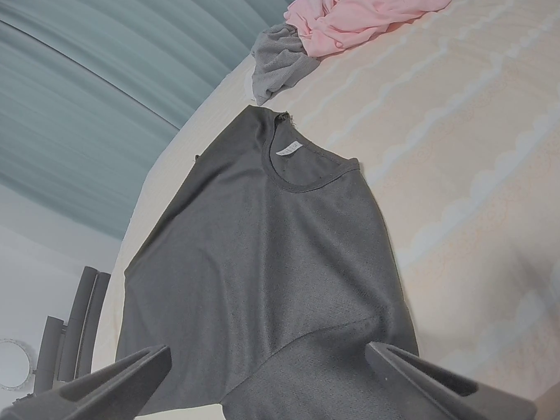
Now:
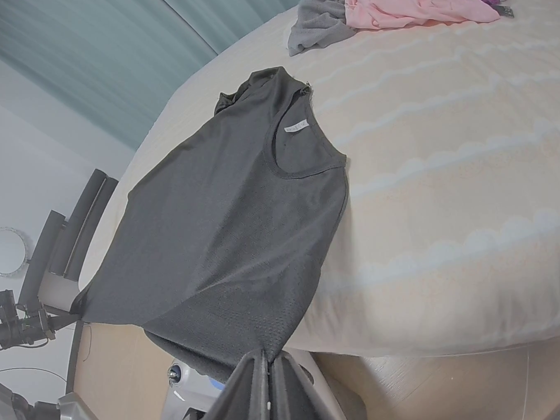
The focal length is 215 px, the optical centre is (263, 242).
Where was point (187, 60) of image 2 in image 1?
[152, 140]
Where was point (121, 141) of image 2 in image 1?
[105, 233]
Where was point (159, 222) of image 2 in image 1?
[167, 326]
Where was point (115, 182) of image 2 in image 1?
[107, 275]
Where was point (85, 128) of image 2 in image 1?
[67, 226]
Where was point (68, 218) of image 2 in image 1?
[66, 321]
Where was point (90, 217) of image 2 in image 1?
[89, 315]
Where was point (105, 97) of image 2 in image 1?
[80, 192]
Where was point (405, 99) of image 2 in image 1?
[425, 107]
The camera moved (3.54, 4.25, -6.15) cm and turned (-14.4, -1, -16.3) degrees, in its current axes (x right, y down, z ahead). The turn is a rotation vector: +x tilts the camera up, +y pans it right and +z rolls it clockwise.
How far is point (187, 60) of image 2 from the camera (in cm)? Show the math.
In image 1: (152, 140)
Lens distortion: too large to triangulate
Estimated depth ≈ 132.7 cm
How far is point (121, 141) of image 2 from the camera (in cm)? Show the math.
In image 1: (105, 233)
Lens distortion: too large to triangulate
Estimated depth ≈ 224.5 cm
